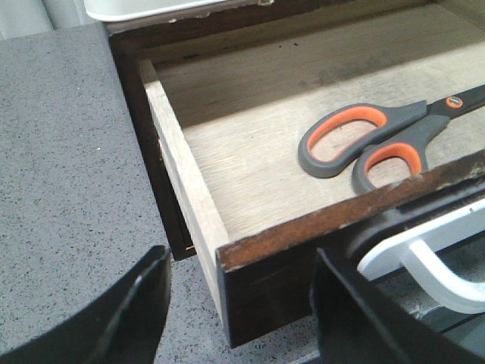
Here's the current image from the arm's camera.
Which way should the scissors at (379, 136) slide to get closer to the centre of the photo, left or right?
left

To drop the drawer at (333, 218) out of the shot soonest, which way should the camera pan, left or right?
left

